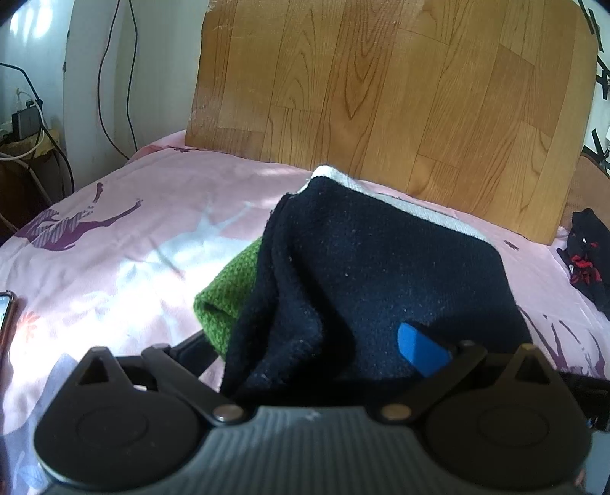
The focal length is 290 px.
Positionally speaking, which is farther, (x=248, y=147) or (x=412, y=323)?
(x=248, y=147)

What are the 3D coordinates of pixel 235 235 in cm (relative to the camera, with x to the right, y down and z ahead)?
(-6.9, -2.5, 25.0)

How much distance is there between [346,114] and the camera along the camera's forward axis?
41.7 centimetres

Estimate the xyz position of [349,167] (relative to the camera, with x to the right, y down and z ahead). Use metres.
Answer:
(0.065, -0.164, 0.467)

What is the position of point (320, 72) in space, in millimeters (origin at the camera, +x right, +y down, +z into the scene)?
(14, -303, 378)

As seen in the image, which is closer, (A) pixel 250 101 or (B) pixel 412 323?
(B) pixel 412 323

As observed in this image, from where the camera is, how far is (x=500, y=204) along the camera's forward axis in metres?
0.452

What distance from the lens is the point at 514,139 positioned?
379mm

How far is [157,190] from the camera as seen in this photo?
29.6 centimetres

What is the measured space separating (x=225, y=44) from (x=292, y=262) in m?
0.453

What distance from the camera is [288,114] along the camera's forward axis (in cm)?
42.6

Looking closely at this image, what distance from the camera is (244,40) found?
0.349 metres

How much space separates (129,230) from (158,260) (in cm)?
5.9

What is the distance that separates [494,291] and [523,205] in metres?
0.451

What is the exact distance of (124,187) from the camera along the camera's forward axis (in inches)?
11.14

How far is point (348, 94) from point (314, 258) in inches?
15.17

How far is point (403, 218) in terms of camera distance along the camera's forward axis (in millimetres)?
145

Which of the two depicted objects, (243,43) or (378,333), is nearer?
(378,333)

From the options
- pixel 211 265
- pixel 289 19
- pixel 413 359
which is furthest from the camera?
pixel 289 19

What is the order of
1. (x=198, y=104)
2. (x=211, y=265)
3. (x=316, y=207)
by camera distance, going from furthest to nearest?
(x=198, y=104) > (x=211, y=265) > (x=316, y=207)

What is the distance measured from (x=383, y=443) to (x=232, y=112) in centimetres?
49.9

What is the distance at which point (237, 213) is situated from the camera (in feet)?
0.933

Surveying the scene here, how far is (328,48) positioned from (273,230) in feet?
1.287
